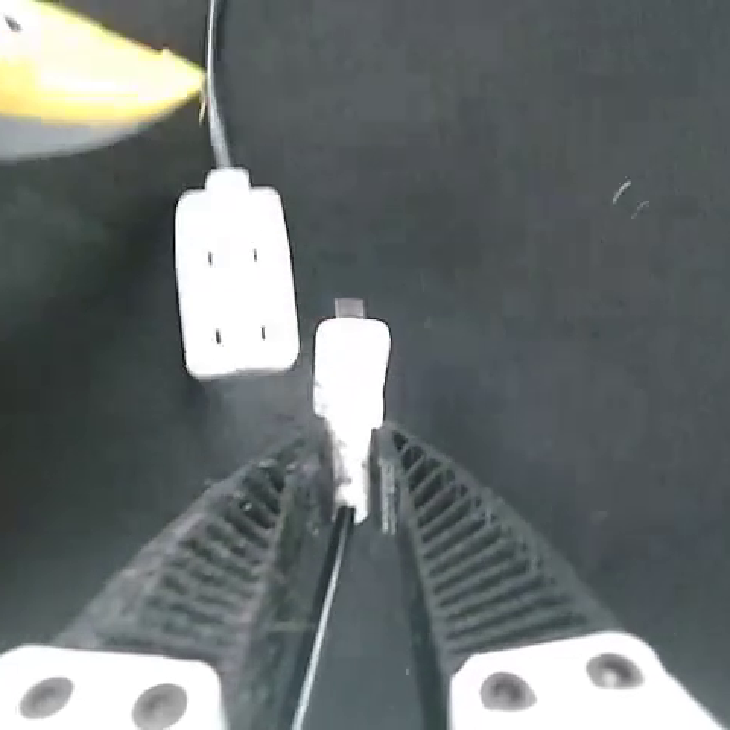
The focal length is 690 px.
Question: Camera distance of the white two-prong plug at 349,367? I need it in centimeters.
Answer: Roughly 13.2 cm.

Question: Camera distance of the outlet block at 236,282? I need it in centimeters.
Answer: Roughly 18.6 cm.

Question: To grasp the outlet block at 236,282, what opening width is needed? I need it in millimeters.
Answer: It's about 30 mm across.

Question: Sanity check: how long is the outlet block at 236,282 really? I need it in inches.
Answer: Approximately 2.4 in.

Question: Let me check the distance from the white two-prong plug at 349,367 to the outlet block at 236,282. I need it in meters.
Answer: Straight line: 0.068 m.

